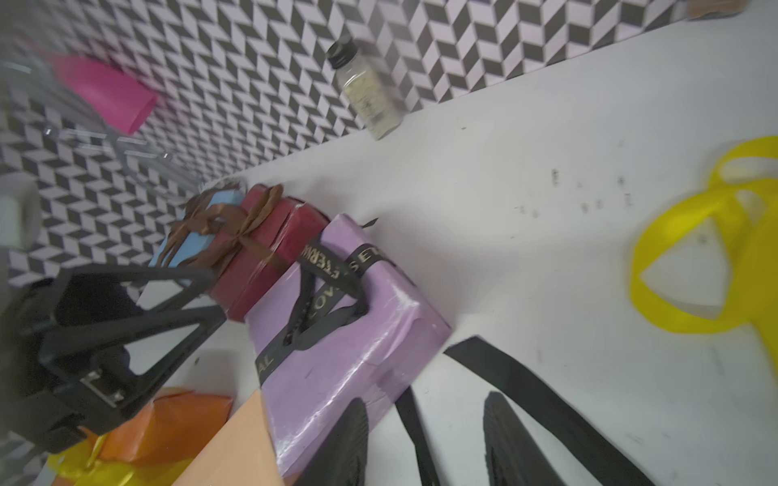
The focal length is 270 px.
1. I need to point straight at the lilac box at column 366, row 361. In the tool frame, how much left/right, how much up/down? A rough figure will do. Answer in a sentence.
The sideways and vertical offset from the gripper's axis to the lilac box at column 366, row 361 is 1 in to the left and 2 in down.
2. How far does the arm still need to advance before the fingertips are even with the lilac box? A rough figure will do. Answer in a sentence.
For the fingertips to be even with the lilac box, the arm must advance 3 in.
